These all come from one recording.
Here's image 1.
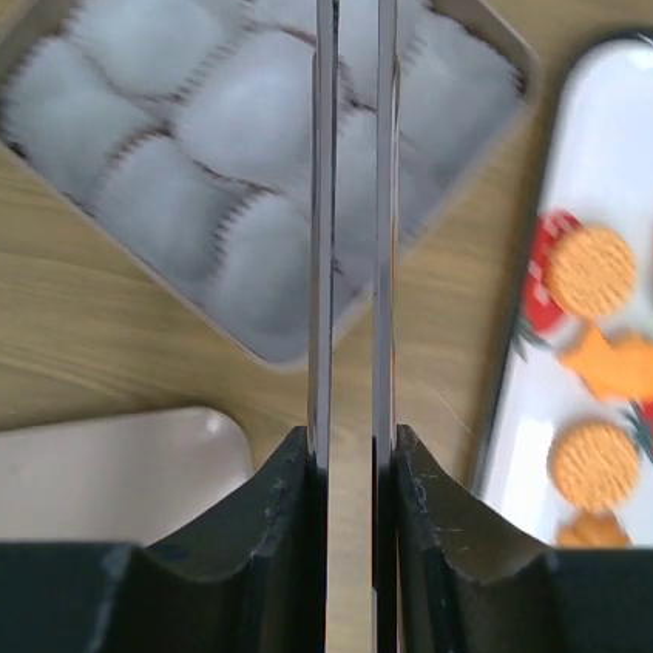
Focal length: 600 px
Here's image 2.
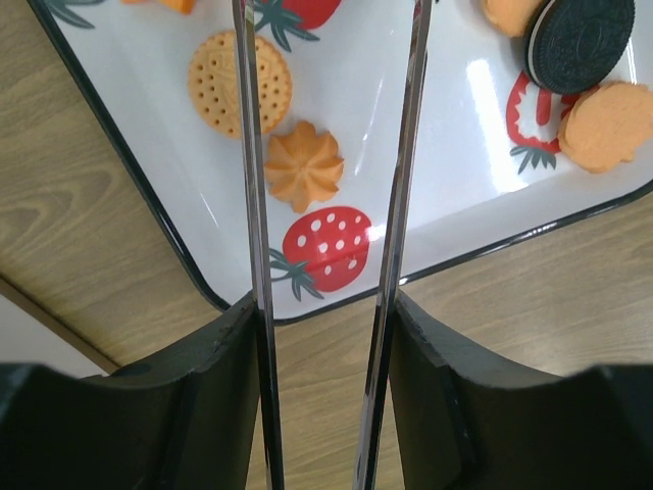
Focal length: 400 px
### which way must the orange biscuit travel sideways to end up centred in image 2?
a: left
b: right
b

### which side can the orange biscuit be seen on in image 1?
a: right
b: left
a

